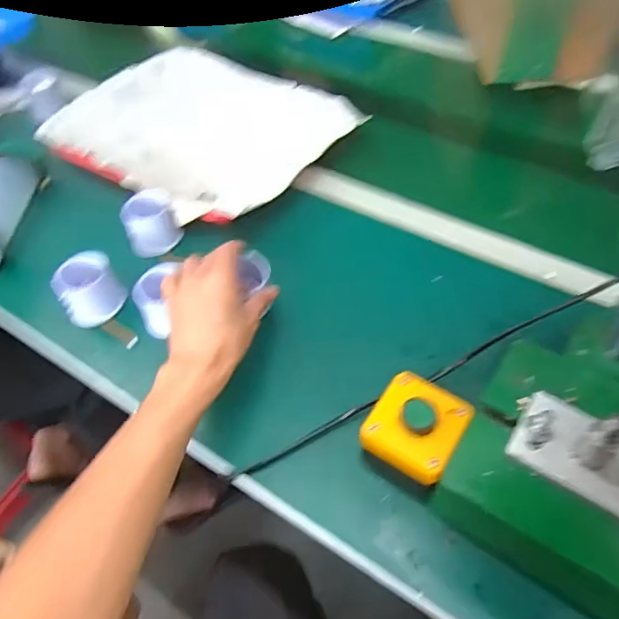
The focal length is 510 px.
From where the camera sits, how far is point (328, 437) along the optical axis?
18.23 inches

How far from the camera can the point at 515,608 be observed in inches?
14.99

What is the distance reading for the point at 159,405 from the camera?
1.233ft

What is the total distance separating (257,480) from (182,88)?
569 millimetres

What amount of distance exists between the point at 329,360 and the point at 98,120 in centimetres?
46.2

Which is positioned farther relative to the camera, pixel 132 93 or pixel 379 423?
pixel 132 93

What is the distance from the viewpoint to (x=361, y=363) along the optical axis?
1.708 feet

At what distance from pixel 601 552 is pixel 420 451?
0.443 ft

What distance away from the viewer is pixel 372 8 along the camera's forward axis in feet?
3.131

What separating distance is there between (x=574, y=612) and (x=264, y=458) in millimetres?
265

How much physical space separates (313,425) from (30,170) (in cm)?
50.7

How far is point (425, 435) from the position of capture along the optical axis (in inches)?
15.89

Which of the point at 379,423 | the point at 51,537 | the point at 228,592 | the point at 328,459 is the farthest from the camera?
the point at 228,592

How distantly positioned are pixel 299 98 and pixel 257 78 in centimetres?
7.7

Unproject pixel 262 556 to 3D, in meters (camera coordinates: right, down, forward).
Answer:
(-0.057, 0.302, 0.624)

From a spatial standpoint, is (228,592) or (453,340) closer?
(453,340)

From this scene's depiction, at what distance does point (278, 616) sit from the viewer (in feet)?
1.889

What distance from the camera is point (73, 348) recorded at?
0.531 metres

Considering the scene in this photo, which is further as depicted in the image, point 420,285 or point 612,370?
point 420,285

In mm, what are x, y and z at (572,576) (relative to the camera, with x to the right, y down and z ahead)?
(198, 201, 384)

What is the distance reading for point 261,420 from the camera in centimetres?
49.1

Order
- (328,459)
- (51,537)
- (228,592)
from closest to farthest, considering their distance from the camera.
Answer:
(51,537), (328,459), (228,592)

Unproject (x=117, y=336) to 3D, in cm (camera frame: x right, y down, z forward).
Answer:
(-21.2, 2.9, 56.4)
